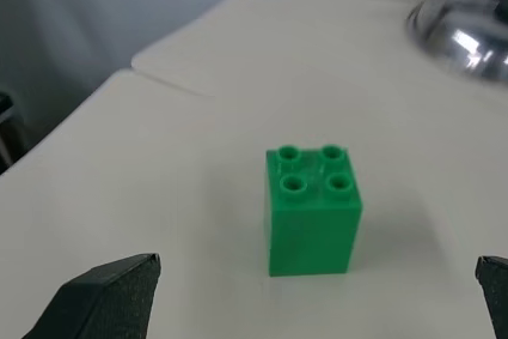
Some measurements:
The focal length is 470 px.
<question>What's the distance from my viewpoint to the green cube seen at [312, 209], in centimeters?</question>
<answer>16.0 cm</answer>
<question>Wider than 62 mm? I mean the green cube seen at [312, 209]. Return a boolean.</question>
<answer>False</answer>
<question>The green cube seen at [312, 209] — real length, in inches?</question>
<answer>1.9 in</answer>
